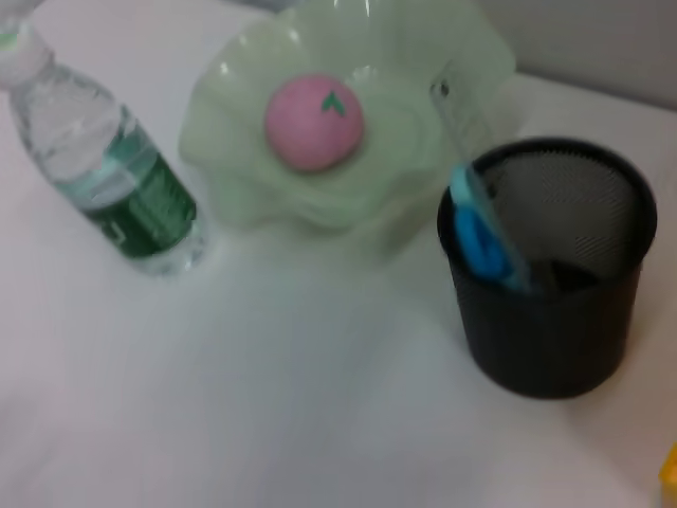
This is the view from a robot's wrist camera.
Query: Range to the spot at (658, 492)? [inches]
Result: 11.1 inches.
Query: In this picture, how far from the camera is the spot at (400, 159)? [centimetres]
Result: 43.3 centimetres.
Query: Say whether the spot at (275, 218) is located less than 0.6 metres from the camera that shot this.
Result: Yes.
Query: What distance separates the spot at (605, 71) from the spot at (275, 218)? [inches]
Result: 9.3 inches.
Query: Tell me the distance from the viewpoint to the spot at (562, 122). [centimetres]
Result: 41.9 centimetres.
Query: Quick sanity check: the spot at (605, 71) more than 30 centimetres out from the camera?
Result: Yes.
